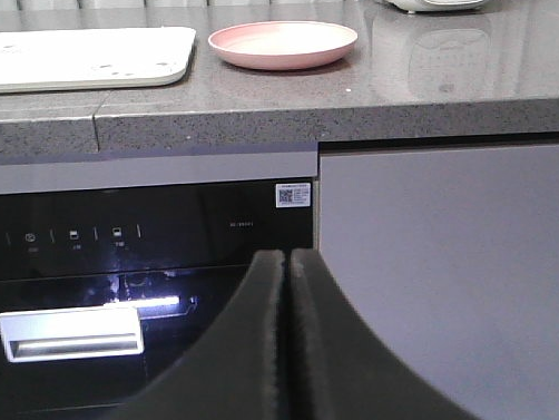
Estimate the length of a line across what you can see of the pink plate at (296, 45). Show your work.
Actual span ≈ 19.1 cm
Edges: (211, 45), (353, 45)
Apparent span = 353 - 211 = 142 px
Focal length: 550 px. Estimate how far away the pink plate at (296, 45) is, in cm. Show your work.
Depth = focal length · actual span / apparent span = 550 · 19.1 / 142 = 74.0 cm
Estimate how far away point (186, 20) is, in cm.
99.7
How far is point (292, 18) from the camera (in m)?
0.998
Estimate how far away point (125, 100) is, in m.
0.595
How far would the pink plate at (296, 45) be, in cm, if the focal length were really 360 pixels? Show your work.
Depth = focal length · actual span / apparent span = 360 · 19.1 / 142 = 48.4 cm
